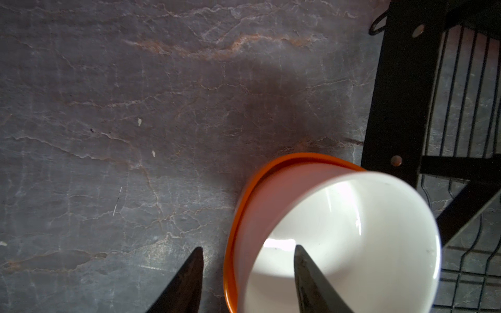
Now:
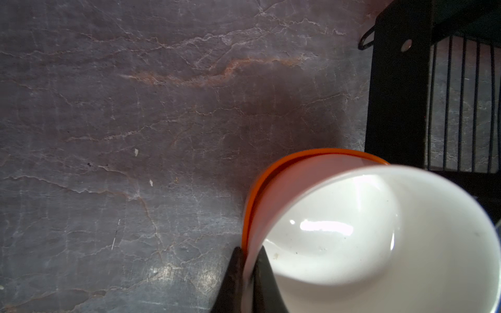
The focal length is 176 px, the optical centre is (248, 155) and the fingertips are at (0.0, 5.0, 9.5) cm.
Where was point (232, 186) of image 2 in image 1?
[234, 163]
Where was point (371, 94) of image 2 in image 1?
[376, 83]
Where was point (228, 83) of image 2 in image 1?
[235, 59]
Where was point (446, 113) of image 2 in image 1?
[448, 107]
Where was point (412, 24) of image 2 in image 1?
[426, 11]
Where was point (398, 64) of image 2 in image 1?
[407, 52]
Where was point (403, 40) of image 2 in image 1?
[415, 26]
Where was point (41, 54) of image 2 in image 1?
[42, 12]
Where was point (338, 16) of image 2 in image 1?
out of view
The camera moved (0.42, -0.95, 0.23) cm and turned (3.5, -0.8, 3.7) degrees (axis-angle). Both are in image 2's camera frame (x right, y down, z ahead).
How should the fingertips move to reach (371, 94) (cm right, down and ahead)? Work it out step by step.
Same point in image 1: (376, 83)
Lens distortion: small
Without the rotation = (376, 83) rotated by (-3.5, 0.8, -3.7) degrees = (372, 87)
Disparity in y = 87 − 94 = -7 px, too small to triangulate
Depth ≈ 16.5 cm
Right of the camera ≈ 11.5 cm
Down from the camera ≈ -5.3 cm
Offset = (right, down, depth) − fingertips = (11.5, -5.3, 16.5) − (0.0, 5.0, 9.5) = (11.5, -10.3, 7.0) cm
Between the fingers? no
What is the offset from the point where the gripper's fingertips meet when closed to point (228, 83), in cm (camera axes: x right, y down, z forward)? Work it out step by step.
Same point in image 1: (235, 59)
Lens distortion: small
Without the rotation = (235, 59) rotated by (-3.5, 0.8, -3.7) degrees = (232, 74)
Disparity in y = 74 − 83 = -9 px, too small to triangulate
Depth ≈ 17.3 cm
Right of the camera ≈ -1.9 cm
Down from the camera ≈ -6.6 cm
Offset = (right, down, depth) − fingertips = (-1.9, -6.6, 17.3) − (0.0, 5.0, 9.5) = (-1.9, -11.6, 7.8) cm
Between the fingers? no
